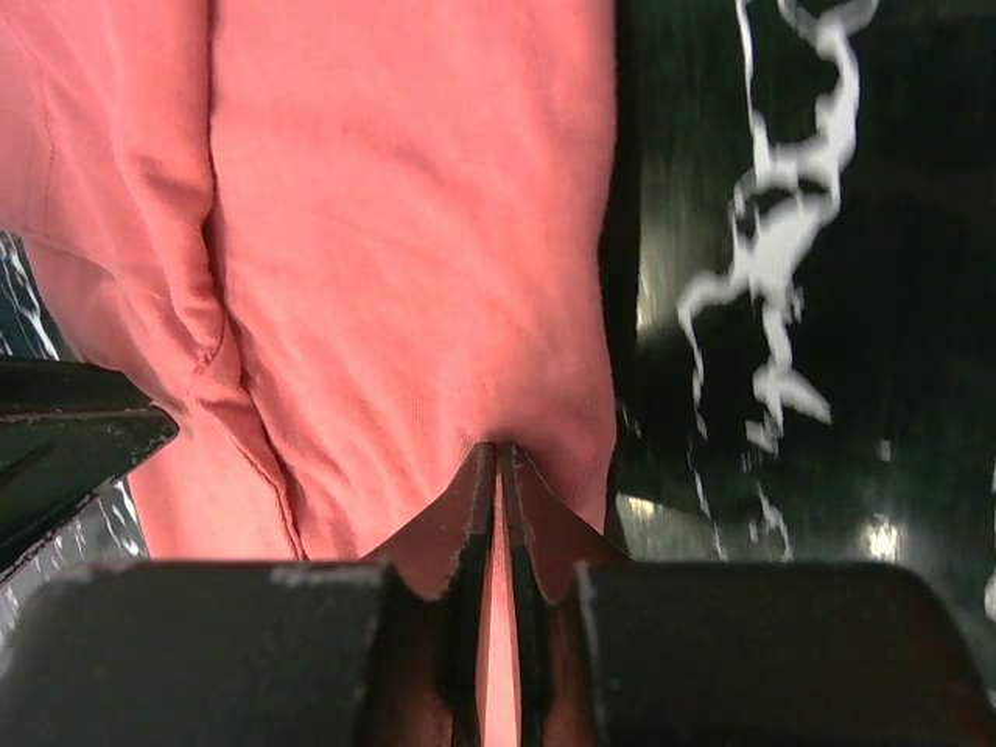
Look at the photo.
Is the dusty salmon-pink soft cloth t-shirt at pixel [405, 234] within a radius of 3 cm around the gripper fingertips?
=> No
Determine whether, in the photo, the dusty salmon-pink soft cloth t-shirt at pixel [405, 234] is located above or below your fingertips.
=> Above
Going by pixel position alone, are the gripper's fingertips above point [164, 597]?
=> Yes
